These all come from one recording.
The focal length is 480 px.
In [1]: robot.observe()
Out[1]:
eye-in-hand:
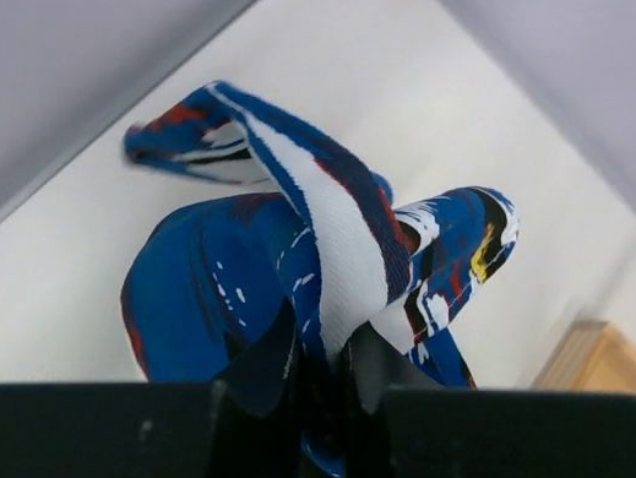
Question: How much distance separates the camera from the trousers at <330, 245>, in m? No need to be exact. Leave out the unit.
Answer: 0.12

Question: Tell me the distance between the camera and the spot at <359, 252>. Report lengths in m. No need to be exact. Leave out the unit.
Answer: 0.12

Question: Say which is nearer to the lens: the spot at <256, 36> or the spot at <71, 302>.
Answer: spot at <71, 302>

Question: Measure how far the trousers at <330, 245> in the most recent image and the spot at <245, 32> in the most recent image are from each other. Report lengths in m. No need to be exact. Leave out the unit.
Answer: 0.47

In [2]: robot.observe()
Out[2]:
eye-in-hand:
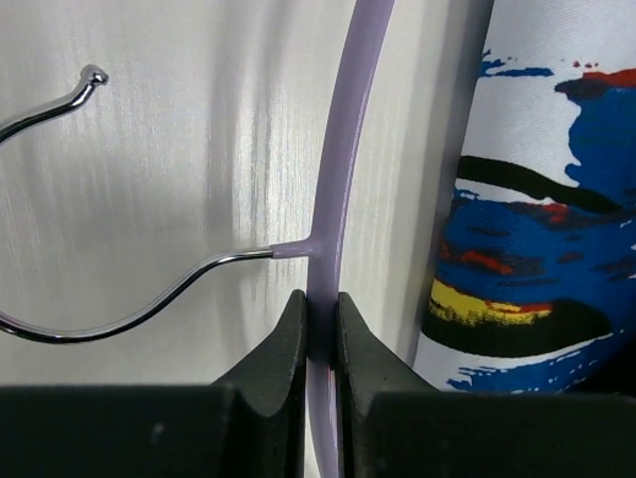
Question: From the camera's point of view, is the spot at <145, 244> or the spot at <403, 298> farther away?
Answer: spot at <403, 298>

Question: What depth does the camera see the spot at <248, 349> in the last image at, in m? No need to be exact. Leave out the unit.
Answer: 0.17

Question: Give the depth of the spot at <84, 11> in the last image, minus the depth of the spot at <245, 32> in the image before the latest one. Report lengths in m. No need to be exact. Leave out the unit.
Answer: -0.41

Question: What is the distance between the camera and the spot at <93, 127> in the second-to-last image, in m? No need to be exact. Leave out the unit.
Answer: 0.48

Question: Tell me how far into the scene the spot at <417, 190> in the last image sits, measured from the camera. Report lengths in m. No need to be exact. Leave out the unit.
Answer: 0.19

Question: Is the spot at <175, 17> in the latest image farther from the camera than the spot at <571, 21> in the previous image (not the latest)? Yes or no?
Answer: No.

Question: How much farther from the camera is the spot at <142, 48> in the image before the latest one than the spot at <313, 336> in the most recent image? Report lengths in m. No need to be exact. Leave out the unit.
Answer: 0.36

